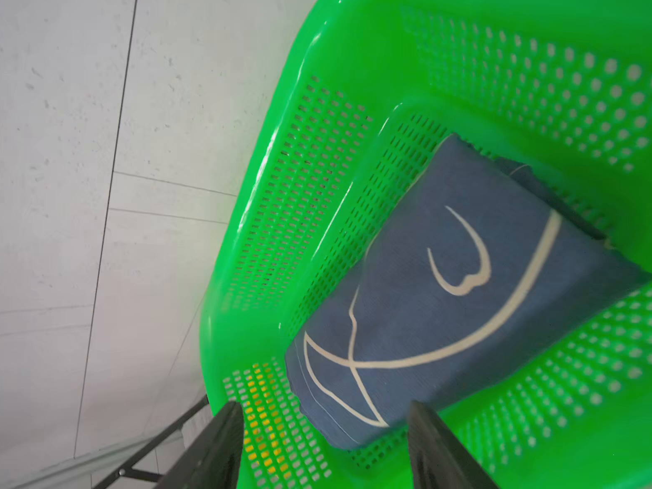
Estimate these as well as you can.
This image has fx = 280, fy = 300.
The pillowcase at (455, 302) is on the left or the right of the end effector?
right
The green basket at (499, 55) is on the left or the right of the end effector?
right
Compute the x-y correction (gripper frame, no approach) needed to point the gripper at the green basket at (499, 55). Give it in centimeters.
8.7 cm to the right, then 10.7 cm up
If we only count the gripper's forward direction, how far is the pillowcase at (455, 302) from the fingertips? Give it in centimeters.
7.4 cm
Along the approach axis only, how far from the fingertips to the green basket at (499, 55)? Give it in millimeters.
107 mm
